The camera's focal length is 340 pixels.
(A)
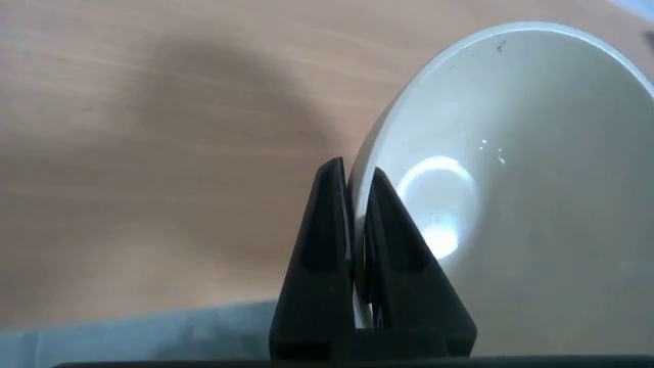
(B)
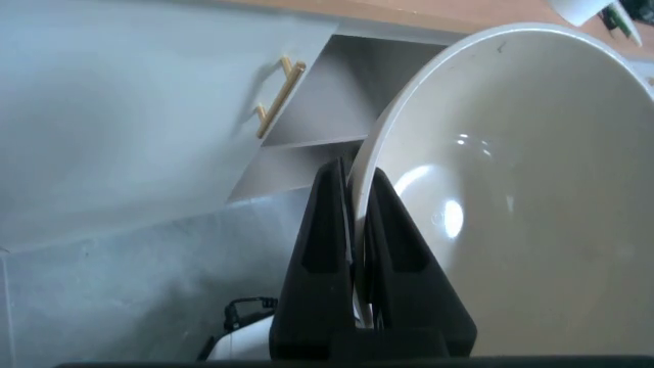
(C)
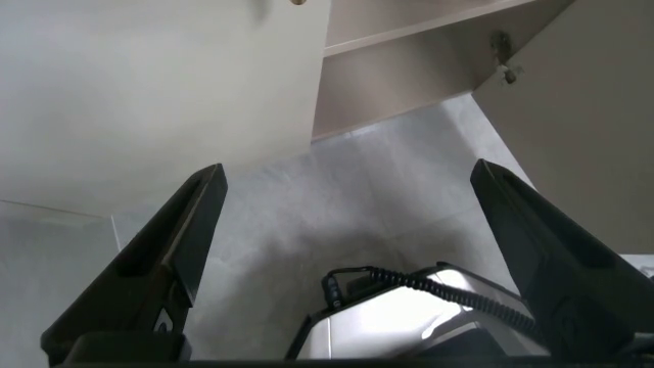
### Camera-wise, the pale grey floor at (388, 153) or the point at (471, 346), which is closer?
The point at (471, 346).

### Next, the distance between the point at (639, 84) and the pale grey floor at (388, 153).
Approximately 16.2 inches.

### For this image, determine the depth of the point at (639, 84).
Approximately 16.2 inches.

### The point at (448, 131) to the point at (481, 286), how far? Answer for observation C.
Approximately 15.5 inches.

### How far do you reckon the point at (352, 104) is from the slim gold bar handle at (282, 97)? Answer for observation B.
Approximately 14.8 inches.

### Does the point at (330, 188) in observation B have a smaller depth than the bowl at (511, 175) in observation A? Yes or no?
Yes.

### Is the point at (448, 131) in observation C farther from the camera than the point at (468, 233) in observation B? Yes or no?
Yes.

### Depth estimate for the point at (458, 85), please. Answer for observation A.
Approximately 5.3 inches.

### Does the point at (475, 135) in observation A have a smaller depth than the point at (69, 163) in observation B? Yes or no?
Yes.

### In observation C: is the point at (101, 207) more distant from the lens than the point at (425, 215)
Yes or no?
No.

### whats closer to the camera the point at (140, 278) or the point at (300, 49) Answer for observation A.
The point at (140, 278).

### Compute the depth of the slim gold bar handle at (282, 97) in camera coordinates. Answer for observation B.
Approximately 14.3 inches.

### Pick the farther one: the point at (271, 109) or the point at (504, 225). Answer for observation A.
The point at (271, 109).

